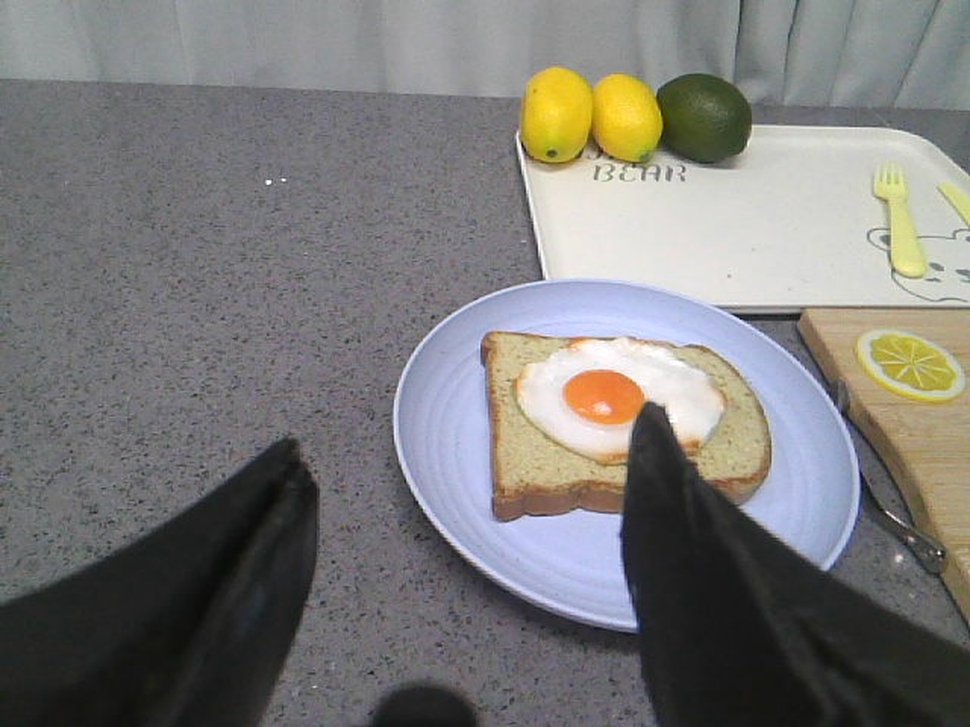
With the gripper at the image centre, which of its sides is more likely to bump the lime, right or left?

right

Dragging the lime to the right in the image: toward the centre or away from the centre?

away from the centre

